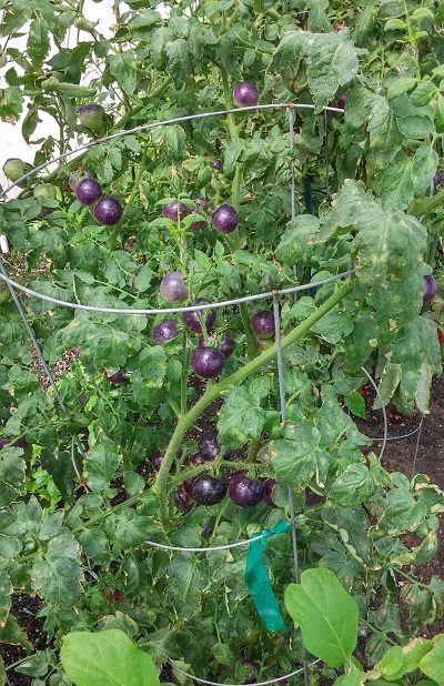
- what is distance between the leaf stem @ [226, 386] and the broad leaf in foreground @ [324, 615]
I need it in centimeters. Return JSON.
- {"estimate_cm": 33.3}
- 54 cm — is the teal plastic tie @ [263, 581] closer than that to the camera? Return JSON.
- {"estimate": false}
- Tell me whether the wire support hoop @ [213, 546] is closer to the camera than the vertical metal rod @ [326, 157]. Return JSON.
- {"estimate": true}
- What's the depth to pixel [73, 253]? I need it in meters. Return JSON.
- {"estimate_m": 1.434}
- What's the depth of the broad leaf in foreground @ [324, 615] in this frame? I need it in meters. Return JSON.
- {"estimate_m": 1.008}
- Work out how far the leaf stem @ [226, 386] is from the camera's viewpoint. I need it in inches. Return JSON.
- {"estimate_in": 49.5}
